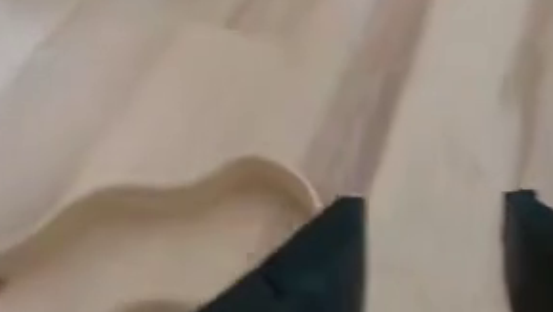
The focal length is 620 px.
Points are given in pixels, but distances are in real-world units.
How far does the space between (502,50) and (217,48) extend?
108 millimetres

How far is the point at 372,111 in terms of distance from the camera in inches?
8.41

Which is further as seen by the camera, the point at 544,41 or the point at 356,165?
the point at 544,41

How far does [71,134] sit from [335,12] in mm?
106

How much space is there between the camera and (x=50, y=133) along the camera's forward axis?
0.736 ft

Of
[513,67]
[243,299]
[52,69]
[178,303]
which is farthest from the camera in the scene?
[52,69]

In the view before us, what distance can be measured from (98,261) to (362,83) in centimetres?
10.4

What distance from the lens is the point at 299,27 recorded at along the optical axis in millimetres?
240

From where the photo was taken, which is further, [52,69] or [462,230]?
[52,69]

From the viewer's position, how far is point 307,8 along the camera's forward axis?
244 millimetres

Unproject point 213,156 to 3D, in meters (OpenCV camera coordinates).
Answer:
(-0.020, 0.000, 0.211)

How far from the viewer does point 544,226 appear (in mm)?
82

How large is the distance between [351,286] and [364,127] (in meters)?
0.130

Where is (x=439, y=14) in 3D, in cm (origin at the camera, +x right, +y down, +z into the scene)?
(6.4, -5.6, 23.6)

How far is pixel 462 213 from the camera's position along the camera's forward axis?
0.188 meters

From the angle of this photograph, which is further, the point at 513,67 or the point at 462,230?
the point at 513,67

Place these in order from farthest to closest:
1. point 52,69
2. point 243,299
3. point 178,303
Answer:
point 52,69, point 178,303, point 243,299

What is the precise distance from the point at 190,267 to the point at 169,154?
0.042 metres

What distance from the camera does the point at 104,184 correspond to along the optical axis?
0.686ft

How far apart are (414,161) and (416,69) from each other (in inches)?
1.58

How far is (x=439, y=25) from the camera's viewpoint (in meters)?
0.232

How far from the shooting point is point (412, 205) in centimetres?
19.2

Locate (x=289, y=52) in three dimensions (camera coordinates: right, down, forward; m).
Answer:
(0.006, -0.039, 0.232)
